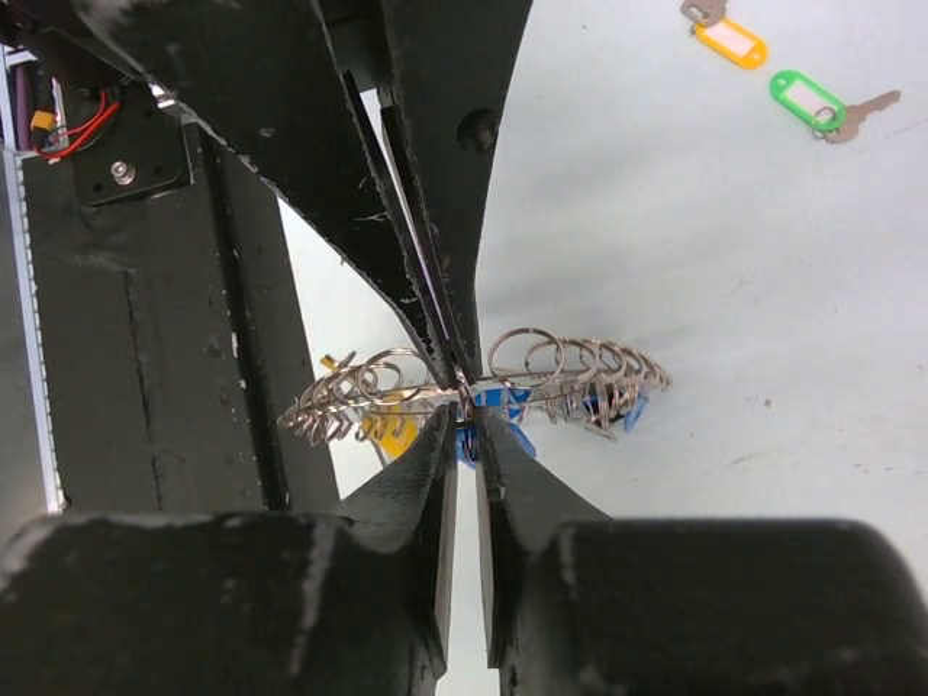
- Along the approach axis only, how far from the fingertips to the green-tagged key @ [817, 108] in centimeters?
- ~24.9cm
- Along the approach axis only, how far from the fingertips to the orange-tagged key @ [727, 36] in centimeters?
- ~29.4cm
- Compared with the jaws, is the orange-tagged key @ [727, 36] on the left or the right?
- Right
